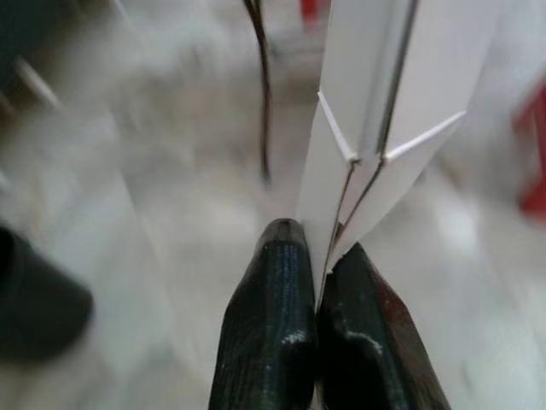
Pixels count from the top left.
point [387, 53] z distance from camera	6.6 centimeters
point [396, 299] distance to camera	6.2 centimeters
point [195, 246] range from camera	92.5 centimeters
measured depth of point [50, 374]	85.1 centimeters
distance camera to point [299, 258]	6.4 centimeters
